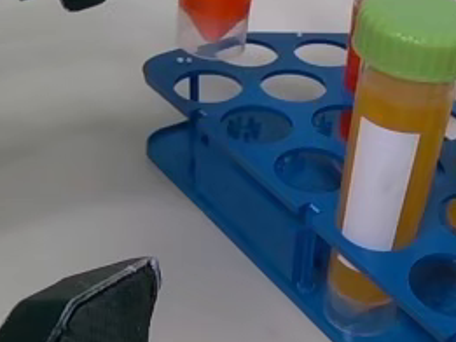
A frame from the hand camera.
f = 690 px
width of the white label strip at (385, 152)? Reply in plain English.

I'd estimate 0.7 inches.

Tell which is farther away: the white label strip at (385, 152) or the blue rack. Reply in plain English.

The blue rack is further.

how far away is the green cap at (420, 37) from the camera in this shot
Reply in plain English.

Close to 7.0 inches.

